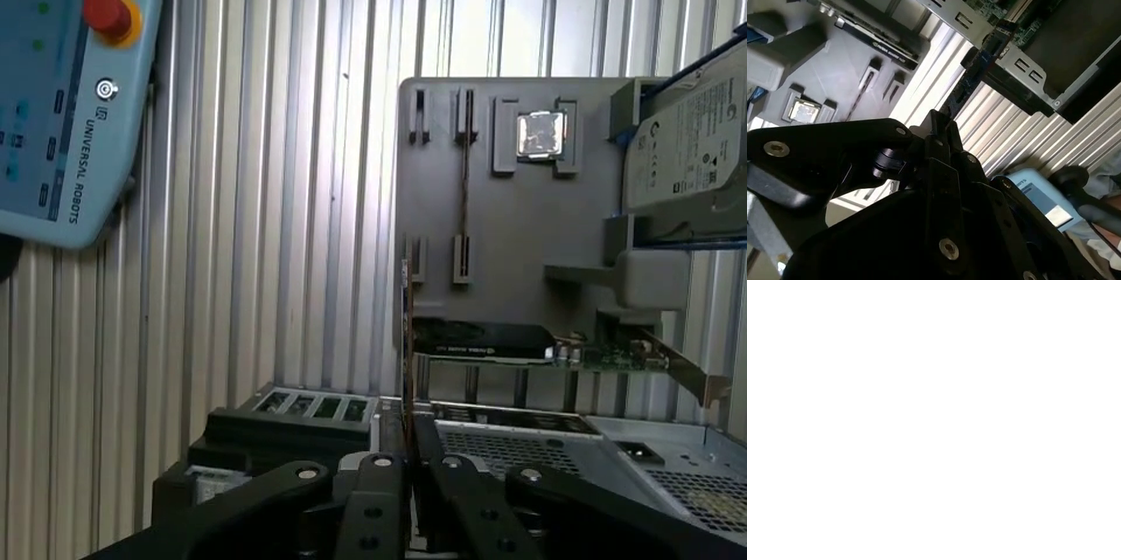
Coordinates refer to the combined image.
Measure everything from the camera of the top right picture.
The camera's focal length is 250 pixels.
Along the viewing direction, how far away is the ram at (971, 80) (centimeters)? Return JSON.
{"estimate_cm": 14.4}
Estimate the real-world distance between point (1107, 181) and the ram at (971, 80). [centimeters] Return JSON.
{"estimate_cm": 70.9}
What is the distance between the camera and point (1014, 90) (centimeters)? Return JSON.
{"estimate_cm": 21.8}
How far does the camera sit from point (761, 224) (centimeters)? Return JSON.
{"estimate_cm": 6.6}
